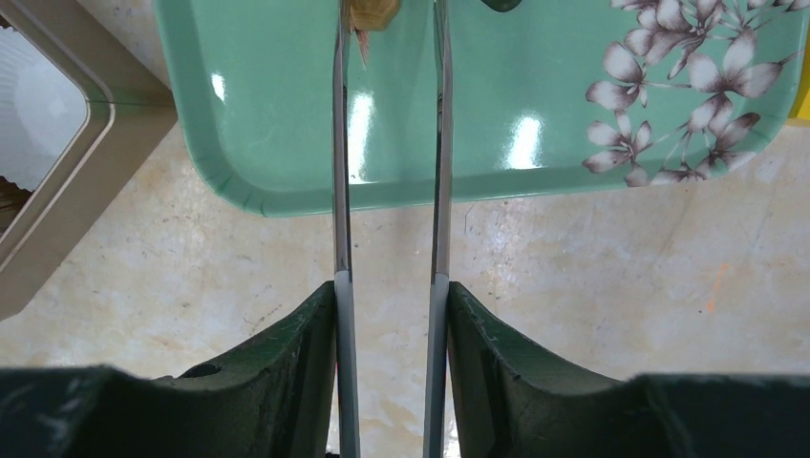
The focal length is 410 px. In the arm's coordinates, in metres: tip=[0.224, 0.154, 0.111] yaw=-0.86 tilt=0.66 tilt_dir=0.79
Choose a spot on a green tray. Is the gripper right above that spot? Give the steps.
Green tray: pixel (535, 57)
Spot straight below the gripper: (407, 230)
Offset right in the picture ~ 0.066 m
Offset up in the picture ~ 0.095 m
Picture right, in the arm's axes = (cos(yaw), sin(yaw)) = (cos(-0.86), sin(-0.86)) = (0.652, -0.758)
Picture up, in the arm's axes = (-sin(yaw), cos(yaw)) = (0.758, 0.652)
Move = offset right * picture right + offset up * picture up = 0.066 * (0.652, -0.758) + 0.095 * (0.758, 0.652) = (0.115, 0.012) m
Goal = tip + move = (0.224, 0.154) + (0.115, 0.012) = (0.339, 0.166) m
Length of the move = sqrt(0.115**2 + 0.012**2) = 0.116 m
Lined up (within 0.02 m)? 0.116 >= 0.02, so no
